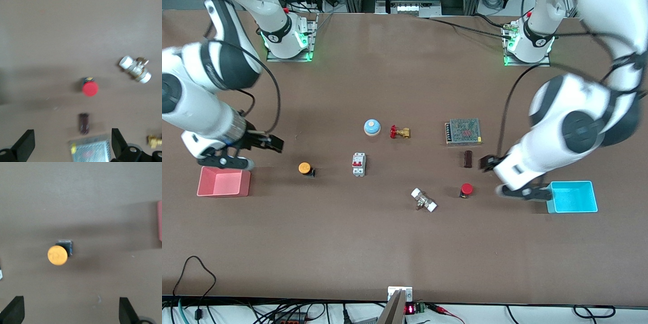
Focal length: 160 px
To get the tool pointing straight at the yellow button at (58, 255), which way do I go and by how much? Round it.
The gripper is lined up with the yellow button at (58, 255) once it moves 4 cm left and 2 cm up.
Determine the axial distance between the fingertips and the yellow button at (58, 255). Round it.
Along the gripper's pointing direction, the yellow button at (58, 255) lies ahead of the fingertips by 15 cm.
